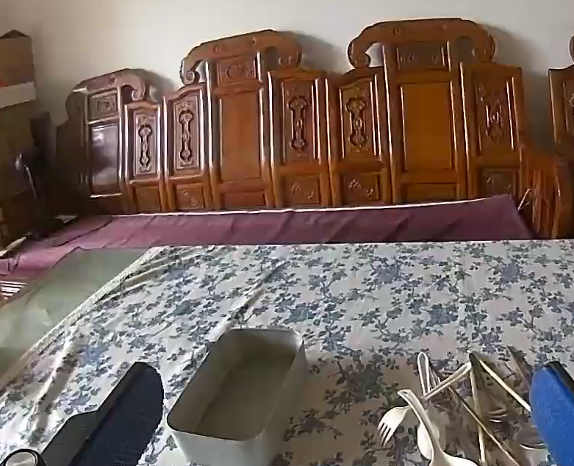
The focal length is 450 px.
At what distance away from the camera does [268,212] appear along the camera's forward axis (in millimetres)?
1634

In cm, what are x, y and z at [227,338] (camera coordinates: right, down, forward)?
(-8.6, 14.7, 62.4)

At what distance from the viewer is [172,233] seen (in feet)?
5.26

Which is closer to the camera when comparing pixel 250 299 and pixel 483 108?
pixel 250 299

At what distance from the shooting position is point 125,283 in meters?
0.96

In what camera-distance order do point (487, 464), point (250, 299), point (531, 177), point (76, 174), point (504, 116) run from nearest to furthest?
point (487, 464)
point (250, 299)
point (531, 177)
point (504, 116)
point (76, 174)

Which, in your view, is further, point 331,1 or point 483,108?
point 331,1

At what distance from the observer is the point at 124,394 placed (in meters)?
0.10

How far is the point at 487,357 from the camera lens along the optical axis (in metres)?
0.56

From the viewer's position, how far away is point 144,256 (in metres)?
1.10

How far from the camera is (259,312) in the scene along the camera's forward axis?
775 mm

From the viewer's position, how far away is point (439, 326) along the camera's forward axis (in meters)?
0.65

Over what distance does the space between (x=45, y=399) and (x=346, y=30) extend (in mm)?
1501

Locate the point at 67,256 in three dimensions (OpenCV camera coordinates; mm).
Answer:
(-631, 64, 1191)

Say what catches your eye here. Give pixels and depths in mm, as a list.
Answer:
- empty tin (235, 411): 544 mm

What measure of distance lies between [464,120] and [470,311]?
97.8cm

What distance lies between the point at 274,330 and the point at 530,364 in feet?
1.16

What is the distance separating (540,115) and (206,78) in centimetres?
129.5
